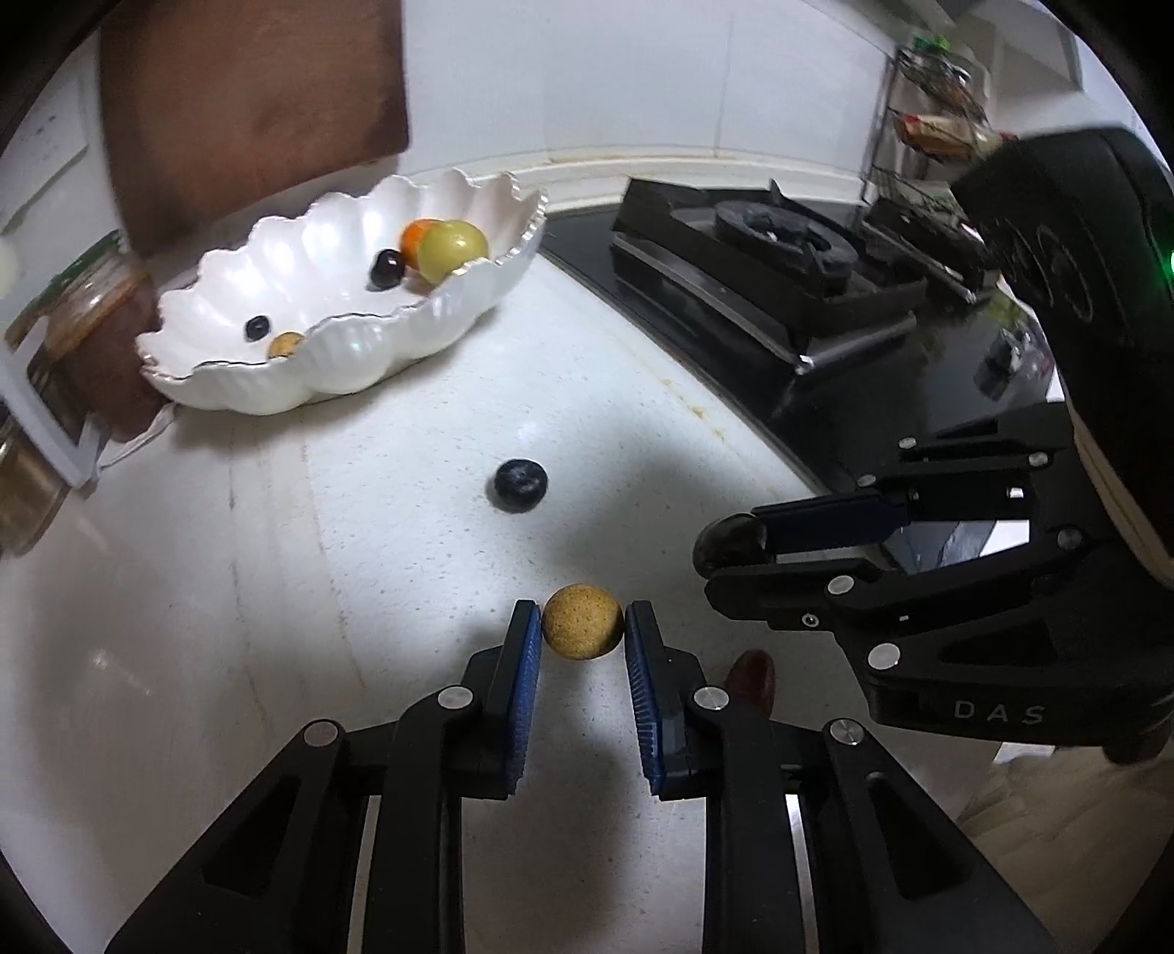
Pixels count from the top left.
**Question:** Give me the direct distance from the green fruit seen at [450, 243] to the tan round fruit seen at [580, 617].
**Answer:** ~24.3cm

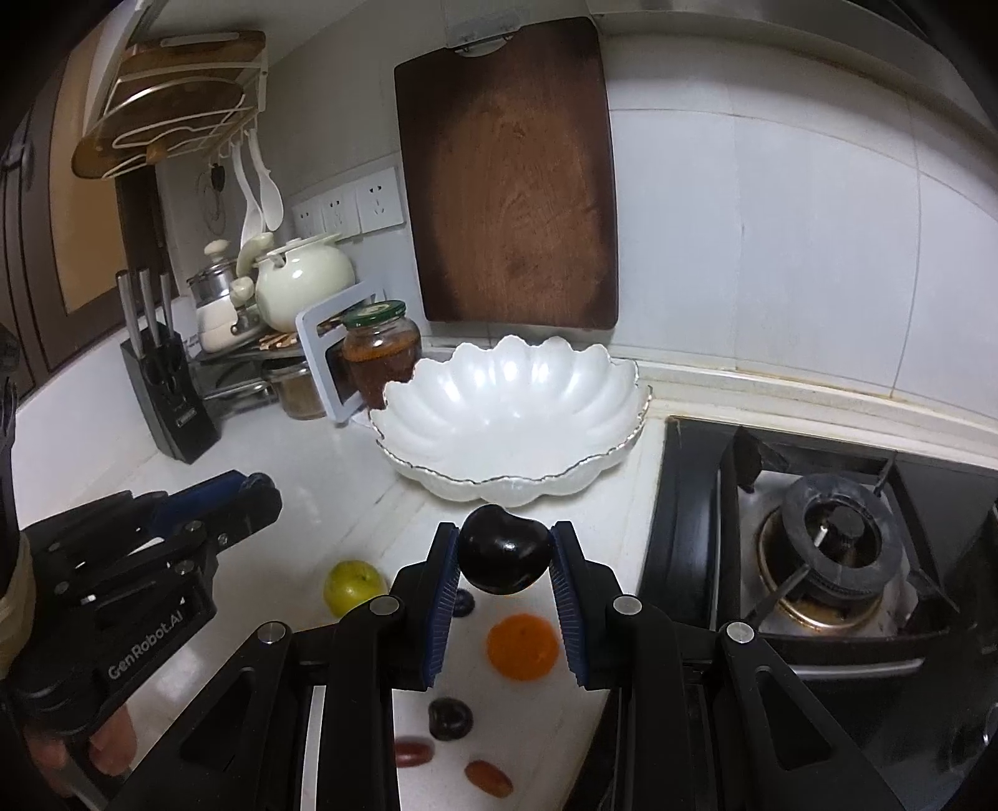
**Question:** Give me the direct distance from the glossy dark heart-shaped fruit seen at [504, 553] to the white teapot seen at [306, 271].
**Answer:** ~49.8cm

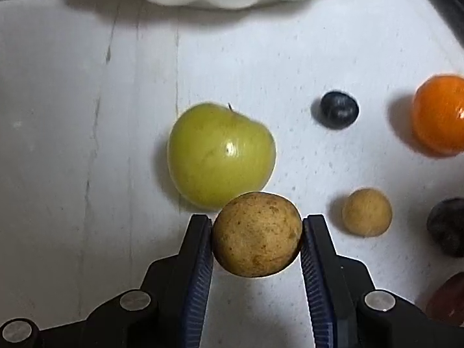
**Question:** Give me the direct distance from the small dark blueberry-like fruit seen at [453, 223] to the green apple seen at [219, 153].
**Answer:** ~10.8cm

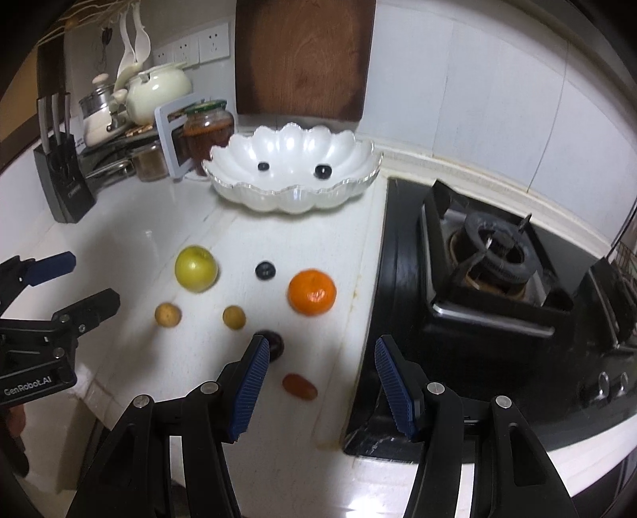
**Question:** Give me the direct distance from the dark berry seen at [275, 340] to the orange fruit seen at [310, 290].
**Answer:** ~5.4cm

